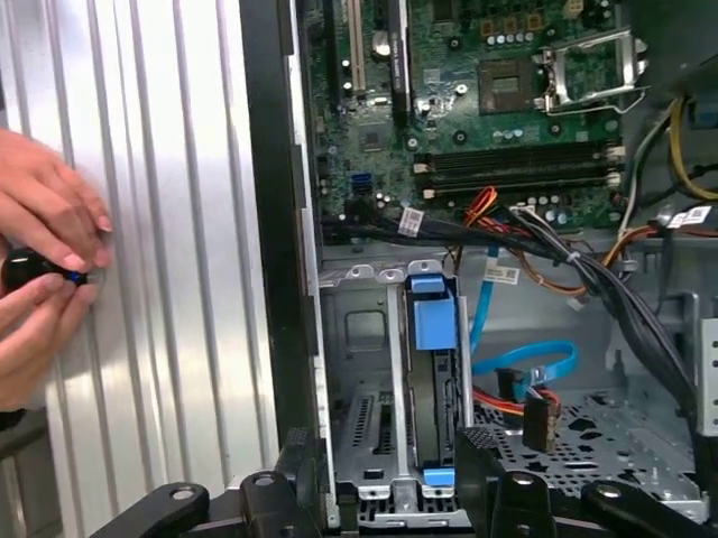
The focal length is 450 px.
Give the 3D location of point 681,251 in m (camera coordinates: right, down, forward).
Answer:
(0.208, -0.014, 0.282)

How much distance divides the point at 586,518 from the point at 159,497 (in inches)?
3.87

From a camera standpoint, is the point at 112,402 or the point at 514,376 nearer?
the point at 514,376

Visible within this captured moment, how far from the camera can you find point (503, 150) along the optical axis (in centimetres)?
35.3

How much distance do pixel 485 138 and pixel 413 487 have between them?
265mm

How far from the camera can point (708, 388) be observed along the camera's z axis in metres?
0.222

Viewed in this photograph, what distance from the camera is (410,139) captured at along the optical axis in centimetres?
36.5

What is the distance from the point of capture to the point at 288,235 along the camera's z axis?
222 mm

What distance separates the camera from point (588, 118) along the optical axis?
0.351 m

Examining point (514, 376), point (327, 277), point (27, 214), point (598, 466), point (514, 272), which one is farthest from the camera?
point (27, 214)

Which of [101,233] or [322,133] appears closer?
[322,133]

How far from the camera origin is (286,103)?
21.9 cm

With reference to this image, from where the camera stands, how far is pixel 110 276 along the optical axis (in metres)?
0.419

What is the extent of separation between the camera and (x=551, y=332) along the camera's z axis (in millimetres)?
382

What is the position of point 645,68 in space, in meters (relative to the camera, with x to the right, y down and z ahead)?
(0.210, -0.149, 0.320)

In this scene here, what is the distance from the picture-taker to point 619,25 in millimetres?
341

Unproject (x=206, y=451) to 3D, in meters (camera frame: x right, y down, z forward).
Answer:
(-0.143, 0.170, 0.424)

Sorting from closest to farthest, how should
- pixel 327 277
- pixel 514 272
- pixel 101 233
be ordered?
pixel 327 277, pixel 514 272, pixel 101 233

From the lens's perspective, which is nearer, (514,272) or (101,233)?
(514,272)

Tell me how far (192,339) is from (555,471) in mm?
318

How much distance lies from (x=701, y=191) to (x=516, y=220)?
13.9cm

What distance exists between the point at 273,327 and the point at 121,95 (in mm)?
311

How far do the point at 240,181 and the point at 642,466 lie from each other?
0.368m
